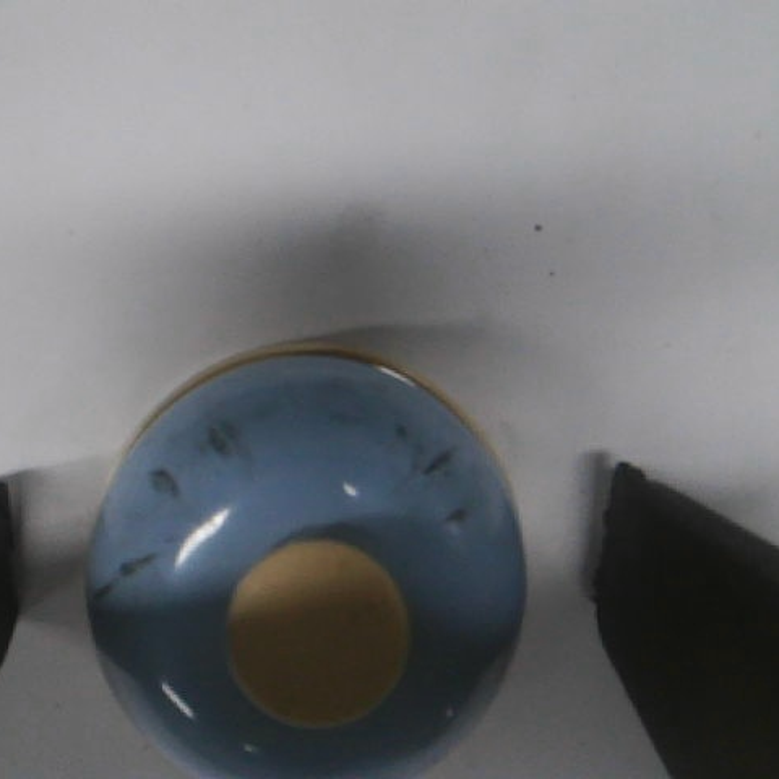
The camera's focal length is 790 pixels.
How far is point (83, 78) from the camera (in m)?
0.13
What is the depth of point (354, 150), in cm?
13.2
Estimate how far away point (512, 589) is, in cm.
9.9
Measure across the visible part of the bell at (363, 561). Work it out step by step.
Real size ≈ 5.5 cm
Endpoints: (90, 561), (523, 561)
Size in pixels = 523 - 90 = 433 px
